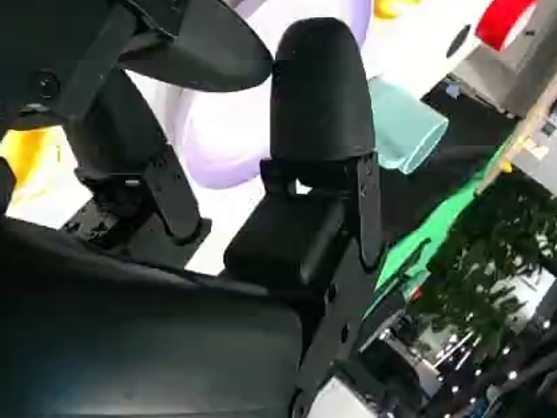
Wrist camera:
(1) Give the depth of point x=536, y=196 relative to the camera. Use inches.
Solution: About 135.2 in from the camera.
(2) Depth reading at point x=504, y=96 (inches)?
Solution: It's about 82.2 in away.
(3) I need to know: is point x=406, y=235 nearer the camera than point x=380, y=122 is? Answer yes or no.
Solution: No.
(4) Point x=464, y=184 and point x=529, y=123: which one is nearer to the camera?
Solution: Point x=464, y=184 is nearer the lens.
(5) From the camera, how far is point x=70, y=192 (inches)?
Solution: I'd say 12.7 in.
